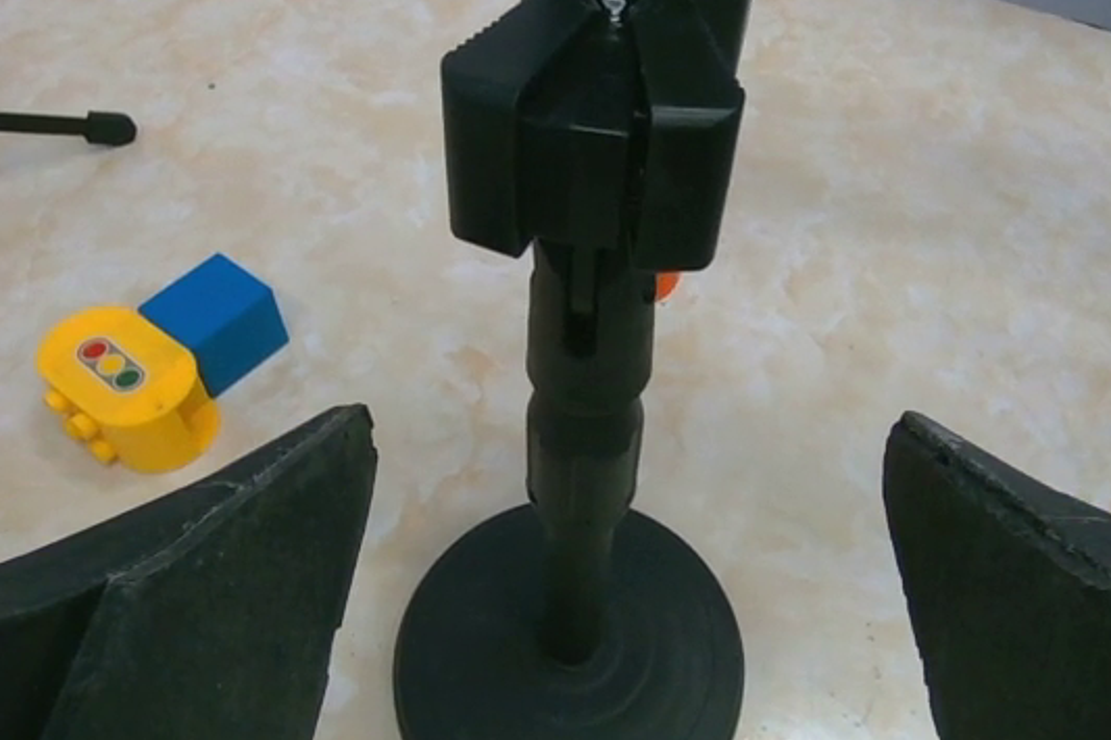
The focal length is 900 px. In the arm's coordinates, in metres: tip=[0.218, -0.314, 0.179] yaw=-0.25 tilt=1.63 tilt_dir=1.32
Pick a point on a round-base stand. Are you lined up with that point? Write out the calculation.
Round-base stand: pixel (576, 655)
Spot straight below the gripper: (619, 436)
Error right in the picture ≈ -0.007 m
Error up in the picture ≈ 0.025 m (measured parallel to the ground, though from here the point appears below the landing spot)
Picture right, in the arm's axes = (cos(yaw), sin(yaw)) = (cos(-0.25), sin(-0.25)) = (0.969, -0.247)
Picture up, in the arm's axes = (-sin(yaw), cos(yaw)) = (0.247, 0.969)
Move = error right × picture right + error up × picture up = -0.007 × (0.969, -0.247) + 0.025 × (0.247, 0.969) = (-0.001, 0.026) m
New position = tip + move = (0.218, -0.314) + (-0.001, 0.026) = (0.217, -0.288) m
Distance to move = √((-0.001)² + 0.026²) = 0.026 m
Lined up (within 0.02 m)? 0.026 ≥ 0.02, so no
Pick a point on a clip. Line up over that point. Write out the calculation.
Clip: pixel (597, 111)
Spot straight below the gripper: (619, 436)
Error right in the picture ≈ -0.005 m
Error up in the picture ≈ 0.008 m
Picture right, in the arm's axes = (cos(yaw), sin(yaw)) = (cos(-0.25), sin(-0.25)) = (0.969, -0.247)
Picture up, in the arm's axes = (-sin(yaw), cos(yaw)) = (0.247, 0.969)
Move = error right × picture right + error up × picture up = -0.005 × (0.969, -0.247) + 0.008 × (0.247, 0.969) = (-0.003, 0.009) m
New position = tip + move = (0.218, -0.314) + (-0.003, 0.009) = (0.215, -0.305) m
Distance to move = √((-0.003)² + 0.009²) = 0.009 m
Lined up before the move (within 0.02 m)? 0.009 < 0.02, so yes
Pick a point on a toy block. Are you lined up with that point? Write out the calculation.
Toy block: pixel (126, 384)
Spot straight below the gripper: (619, 436)
Error right in the picture ≈ -0.166 m
Error up in the picture ≈ 0.109 m
Picture right, in the arm's axes = (cos(yaw), sin(yaw)) = (cos(-0.25), sin(-0.25)) = (0.969, -0.247)
Picture up, in the arm's axes = (-sin(yaw), cos(yaw)) = (0.247, 0.969)
Move = error right × picture right + error up × picture up = -0.166 × (0.969, -0.247) + 0.109 × (0.247, 0.969) = (-0.134, 0.147) m
New position = tip + move = (0.218, -0.314) + (-0.134, 0.147) = (0.084, -0.167) m
Distance to move = √((-0.134)² + 0.147²) = 0.199 m
Lined up (within 0.02 m)? 0.199 ≥ 0.02, so no
